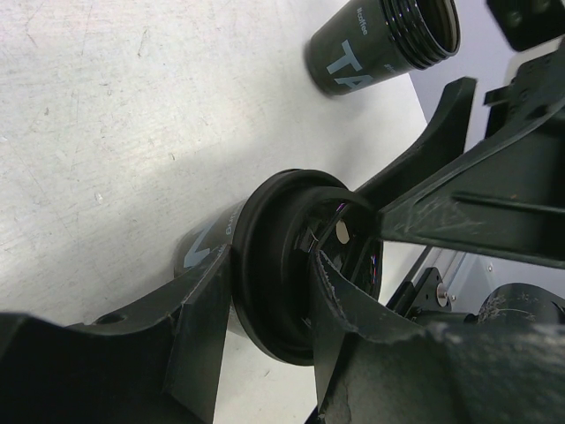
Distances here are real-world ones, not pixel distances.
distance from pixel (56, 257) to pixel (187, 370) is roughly 0.134 m
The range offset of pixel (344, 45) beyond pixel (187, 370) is 0.211 m.
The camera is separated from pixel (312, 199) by 0.144 m.
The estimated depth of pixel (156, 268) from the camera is 0.210 m.
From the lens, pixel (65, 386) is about 0.042 m away.
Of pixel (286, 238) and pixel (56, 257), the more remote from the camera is pixel (56, 257).
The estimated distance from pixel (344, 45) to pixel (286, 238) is 0.226 m.
